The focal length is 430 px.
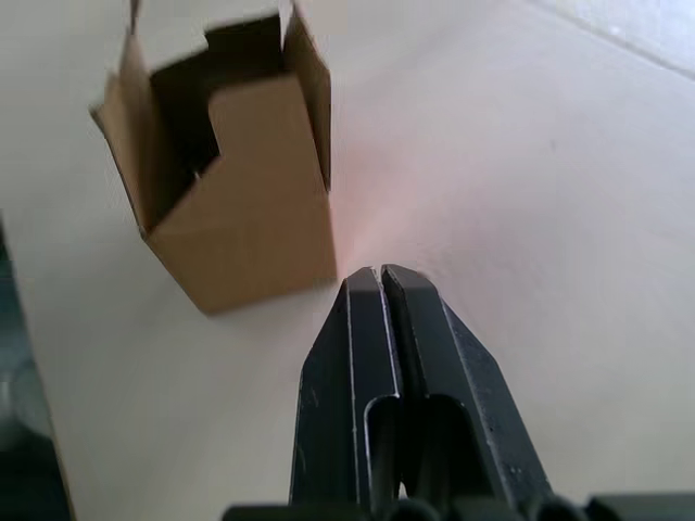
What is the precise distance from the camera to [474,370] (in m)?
0.06

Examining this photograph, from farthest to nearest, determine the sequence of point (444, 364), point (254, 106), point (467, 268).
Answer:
point (467, 268) > point (254, 106) > point (444, 364)

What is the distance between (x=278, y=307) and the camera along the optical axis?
18.1cm

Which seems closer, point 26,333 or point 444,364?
point 444,364

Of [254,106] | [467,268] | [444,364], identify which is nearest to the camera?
[444,364]

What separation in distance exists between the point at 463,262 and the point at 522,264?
1.00 inches

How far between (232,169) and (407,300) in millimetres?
91

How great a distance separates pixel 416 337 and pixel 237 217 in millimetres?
100

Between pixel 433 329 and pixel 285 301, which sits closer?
pixel 433 329

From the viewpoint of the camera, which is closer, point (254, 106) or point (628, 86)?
point (254, 106)

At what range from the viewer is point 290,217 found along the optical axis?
15.4cm

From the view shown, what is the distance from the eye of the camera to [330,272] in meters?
0.19

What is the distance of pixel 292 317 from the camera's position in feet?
0.58

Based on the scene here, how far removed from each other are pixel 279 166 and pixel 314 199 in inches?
0.66

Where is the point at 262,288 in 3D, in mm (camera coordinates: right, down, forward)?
(-39, 10, 182)

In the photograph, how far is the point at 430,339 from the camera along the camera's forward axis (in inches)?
2.61

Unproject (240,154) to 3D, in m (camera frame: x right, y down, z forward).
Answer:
(-0.037, -0.036, 0.139)

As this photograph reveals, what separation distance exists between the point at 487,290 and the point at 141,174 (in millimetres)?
143

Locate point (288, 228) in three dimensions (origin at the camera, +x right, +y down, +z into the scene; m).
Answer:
(-0.024, -0.013, 0.158)

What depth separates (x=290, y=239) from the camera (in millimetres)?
163

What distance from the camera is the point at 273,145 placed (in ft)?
0.46

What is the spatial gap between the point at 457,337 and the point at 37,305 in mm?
222

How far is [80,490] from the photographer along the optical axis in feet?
0.53
